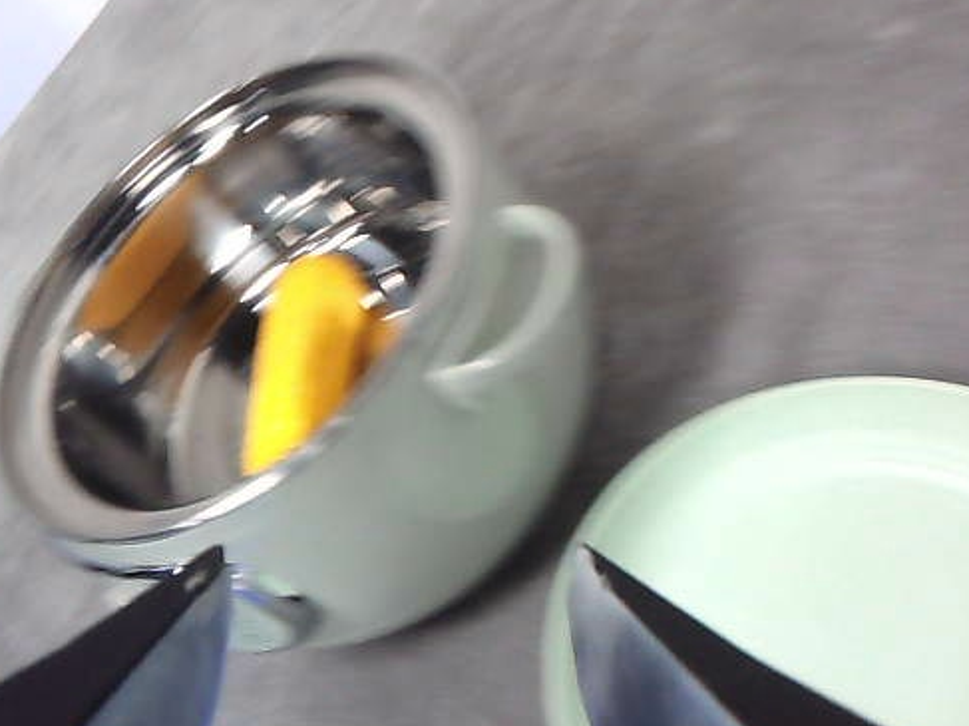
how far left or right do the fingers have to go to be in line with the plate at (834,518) Right 152 millimetres.
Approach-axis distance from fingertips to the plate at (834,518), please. Approximately 164 millimetres.
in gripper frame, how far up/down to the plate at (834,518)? Down 82 millimetres.
